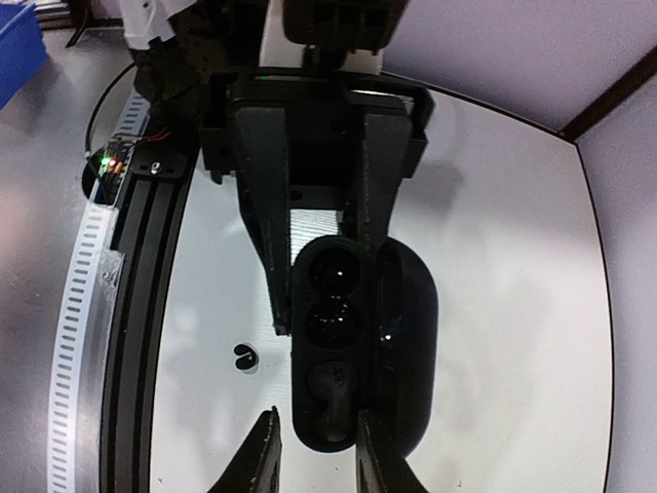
Of the point at (395, 462) and the point at (449, 468), the more distant from the viewpoint is the point at (449, 468).
Between the point at (180, 190) and the point at (525, 183), the one lying at greater depth is the point at (525, 183).
In camera coordinates, the point at (253, 292) has a depth of 0.378m.
The picture puts the point at (530, 472) at a depth of 0.364m.
The point at (321, 89) is at a depth of 0.132m.
